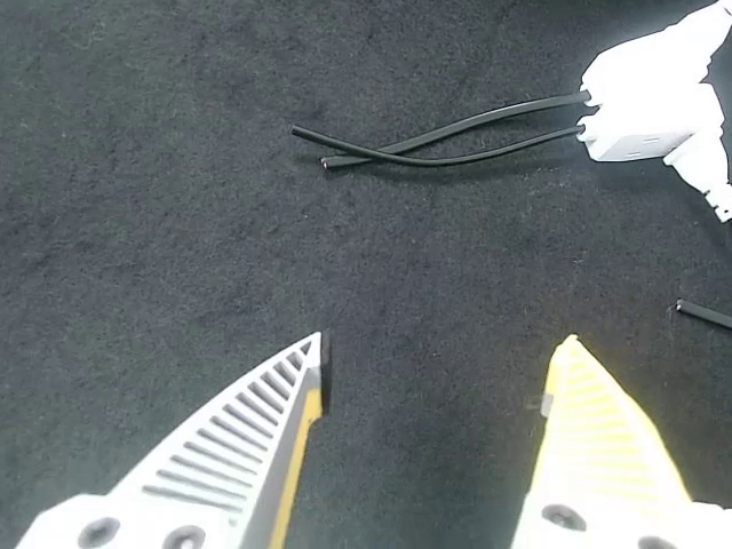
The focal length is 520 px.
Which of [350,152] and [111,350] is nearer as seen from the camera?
[111,350]

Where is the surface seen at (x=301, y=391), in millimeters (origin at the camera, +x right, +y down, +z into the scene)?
(-11, 26, 109)

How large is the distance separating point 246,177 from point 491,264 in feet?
0.360

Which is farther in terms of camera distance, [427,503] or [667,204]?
[667,204]

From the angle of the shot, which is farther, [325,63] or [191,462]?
[325,63]

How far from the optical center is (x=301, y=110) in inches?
9.24

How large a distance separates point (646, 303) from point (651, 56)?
0.374ft

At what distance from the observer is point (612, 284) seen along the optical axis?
22.0 centimetres

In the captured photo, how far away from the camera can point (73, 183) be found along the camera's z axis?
0.699 ft

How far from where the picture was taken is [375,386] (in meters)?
0.197

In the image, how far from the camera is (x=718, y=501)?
0.194m

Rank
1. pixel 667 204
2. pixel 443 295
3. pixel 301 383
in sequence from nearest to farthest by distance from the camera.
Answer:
pixel 301 383 < pixel 443 295 < pixel 667 204

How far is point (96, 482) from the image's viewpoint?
178 millimetres

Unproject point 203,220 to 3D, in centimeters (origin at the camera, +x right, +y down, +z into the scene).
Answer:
(-6.2, -2.0, 21.3)

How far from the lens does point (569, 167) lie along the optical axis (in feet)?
0.780

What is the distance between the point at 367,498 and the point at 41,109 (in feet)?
0.679

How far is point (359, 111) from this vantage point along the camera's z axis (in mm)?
237

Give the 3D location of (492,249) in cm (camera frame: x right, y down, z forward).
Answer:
(5.8, -0.8, 22.0)

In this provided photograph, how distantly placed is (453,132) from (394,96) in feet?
0.107

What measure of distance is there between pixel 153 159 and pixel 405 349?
131 mm

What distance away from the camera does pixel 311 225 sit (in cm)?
21.6

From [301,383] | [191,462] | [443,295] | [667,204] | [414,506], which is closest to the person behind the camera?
[191,462]

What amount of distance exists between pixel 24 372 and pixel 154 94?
0.126 metres
